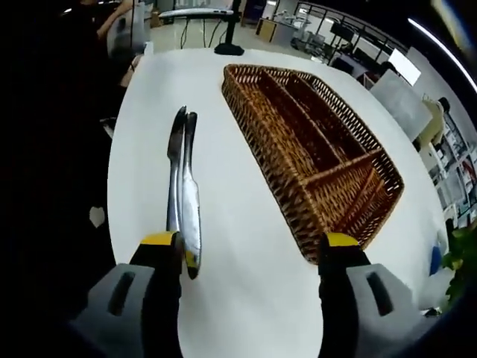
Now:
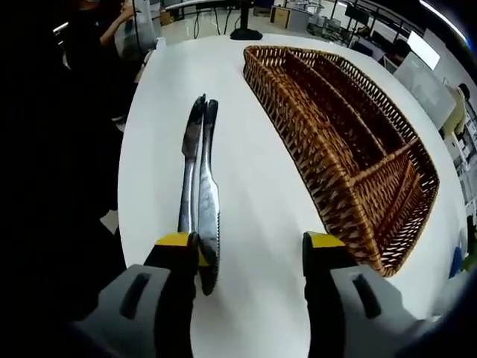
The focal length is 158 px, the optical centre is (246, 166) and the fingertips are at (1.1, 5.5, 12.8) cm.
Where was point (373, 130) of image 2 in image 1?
[334, 141]
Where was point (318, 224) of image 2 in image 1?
[280, 218]
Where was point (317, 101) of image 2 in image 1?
[285, 116]
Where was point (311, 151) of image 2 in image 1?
[272, 157]
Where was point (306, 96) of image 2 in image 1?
[276, 111]
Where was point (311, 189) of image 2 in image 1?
[273, 188]
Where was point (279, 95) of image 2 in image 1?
[249, 111]
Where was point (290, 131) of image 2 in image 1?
[257, 141]
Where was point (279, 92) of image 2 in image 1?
[249, 108]
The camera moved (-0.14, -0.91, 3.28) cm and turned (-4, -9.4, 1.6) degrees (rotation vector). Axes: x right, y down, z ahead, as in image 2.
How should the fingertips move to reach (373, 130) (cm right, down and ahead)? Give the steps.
Same point in image 1: (334, 141)
Lens distortion: too large to triangulate
Estimated depth ≈ 19.4 cm
Right of the camera ≈ 21.0 cm
Down from the camera ≈ -6.0 cm
Offset = (right, down, depth) - fingertips = (21.0, -6.0, 19.4) - (1.1, 5.5, 12.8) = (19.9, -11.5, 6.6) cm
Between the fingers? no
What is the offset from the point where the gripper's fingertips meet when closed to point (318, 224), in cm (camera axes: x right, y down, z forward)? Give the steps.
Same point in image 1: (280, 218)
Lens distortion: too large to triangulate
Estimated depth ≈ 13.4 cm
Right of the camera ≈ 6.9 cm
Down from the camera ≈ 5.6 cm
Offset = (right, down, depth) - fingertips = (6.9, 5.6, 13.4) - (1.1, 5.5, 12.8) = (5.8, 0.1, 0.6) cm
Between the fingers? no
